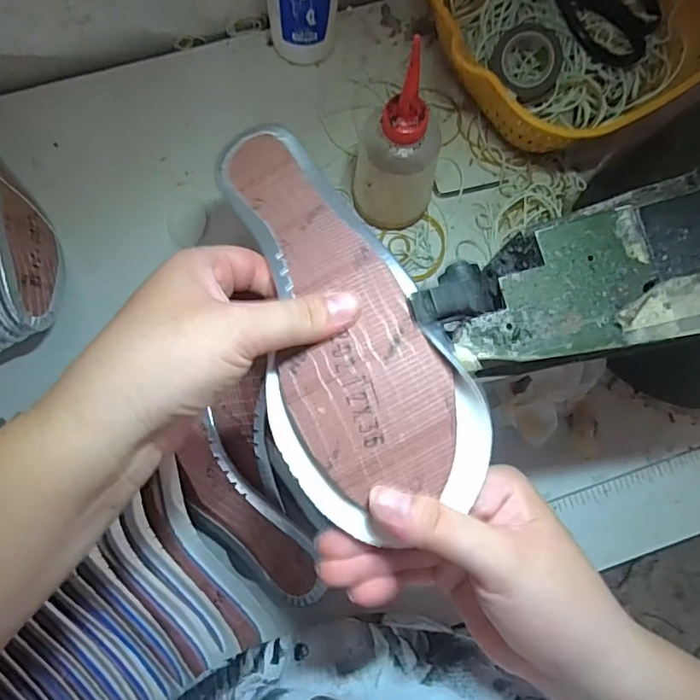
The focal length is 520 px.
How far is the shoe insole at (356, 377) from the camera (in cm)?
25.9
